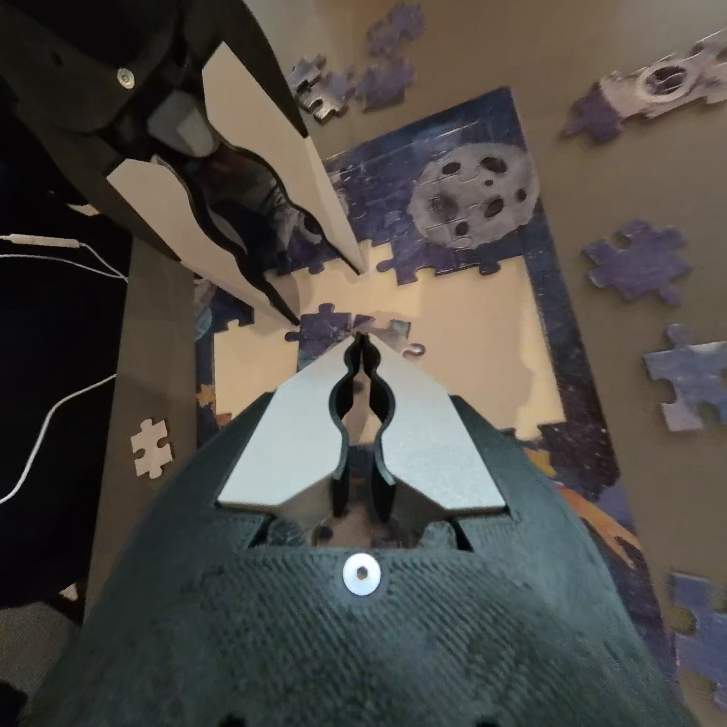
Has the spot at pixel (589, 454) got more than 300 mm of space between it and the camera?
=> No.
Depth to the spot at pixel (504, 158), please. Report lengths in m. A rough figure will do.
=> ~0.16 m.
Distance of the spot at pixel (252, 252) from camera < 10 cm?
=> No.
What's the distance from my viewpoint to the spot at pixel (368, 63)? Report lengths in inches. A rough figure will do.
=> ~8 in.
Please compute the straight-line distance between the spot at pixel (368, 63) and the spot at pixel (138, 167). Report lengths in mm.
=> ~163 mm.
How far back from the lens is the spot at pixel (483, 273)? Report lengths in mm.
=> ~154 mm.
